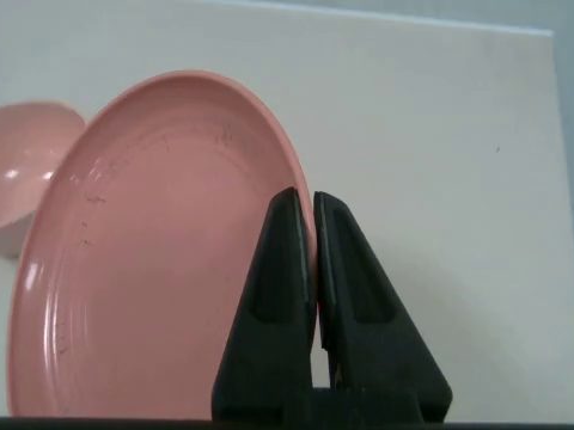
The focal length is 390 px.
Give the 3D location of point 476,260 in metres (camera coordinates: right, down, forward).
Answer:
(0.159, 0.039, 0.333)

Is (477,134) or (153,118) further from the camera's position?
(477,134)

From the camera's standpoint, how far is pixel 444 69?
0.477 meters

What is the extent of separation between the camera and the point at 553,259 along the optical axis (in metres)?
0.327

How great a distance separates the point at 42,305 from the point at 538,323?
1.090ft

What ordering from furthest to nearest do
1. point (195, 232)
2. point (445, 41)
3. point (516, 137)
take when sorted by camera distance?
point (445, 41), point (516, 137), point (195, 232)

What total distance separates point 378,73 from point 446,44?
9.9cm

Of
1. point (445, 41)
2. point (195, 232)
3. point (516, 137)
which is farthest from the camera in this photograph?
point (445, 41)

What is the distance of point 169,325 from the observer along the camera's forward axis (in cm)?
16.8

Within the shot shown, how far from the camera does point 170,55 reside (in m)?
0.538

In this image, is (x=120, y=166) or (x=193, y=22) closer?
(x=120, y=166)

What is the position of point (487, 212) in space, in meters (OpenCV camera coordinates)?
(0.184, -0.003, 0.364)

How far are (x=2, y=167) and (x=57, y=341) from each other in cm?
25.1

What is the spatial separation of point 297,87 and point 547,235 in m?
0.311

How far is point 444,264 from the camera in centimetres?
33.2

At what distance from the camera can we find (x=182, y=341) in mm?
162

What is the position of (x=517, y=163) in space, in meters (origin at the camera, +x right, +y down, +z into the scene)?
(0.228, -0.052, 0.392)

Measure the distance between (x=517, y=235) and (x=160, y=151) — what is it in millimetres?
310

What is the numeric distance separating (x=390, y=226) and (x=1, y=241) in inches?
12.33

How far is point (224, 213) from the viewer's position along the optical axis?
0.163 metres

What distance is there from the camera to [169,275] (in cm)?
17.5

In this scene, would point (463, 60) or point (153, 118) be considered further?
point (463, 60)

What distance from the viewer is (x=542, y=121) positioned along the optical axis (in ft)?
1.359
